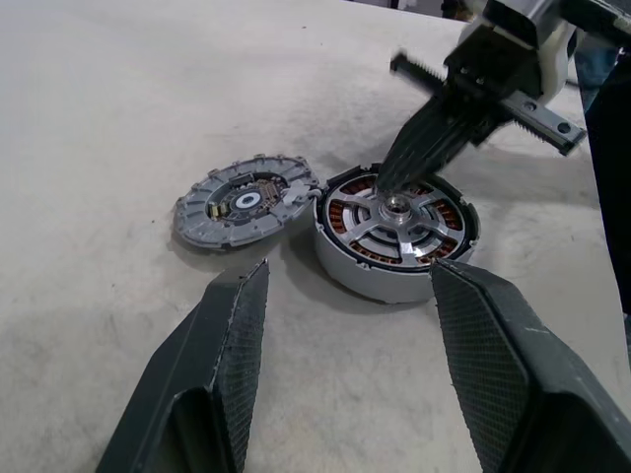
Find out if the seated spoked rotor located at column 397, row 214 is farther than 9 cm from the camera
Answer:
Yes.
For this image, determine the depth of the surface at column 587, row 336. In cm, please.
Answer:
18.2 cm.
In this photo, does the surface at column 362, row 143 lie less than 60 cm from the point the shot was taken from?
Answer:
Yes.
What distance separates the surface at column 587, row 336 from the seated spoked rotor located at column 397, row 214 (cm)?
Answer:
10.6 cm.
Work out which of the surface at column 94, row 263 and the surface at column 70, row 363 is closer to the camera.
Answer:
The surface at column 70, row 363.
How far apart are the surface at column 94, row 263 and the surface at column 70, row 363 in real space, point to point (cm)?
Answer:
5.9 cm.
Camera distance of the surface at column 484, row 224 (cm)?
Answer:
23.3 cm.
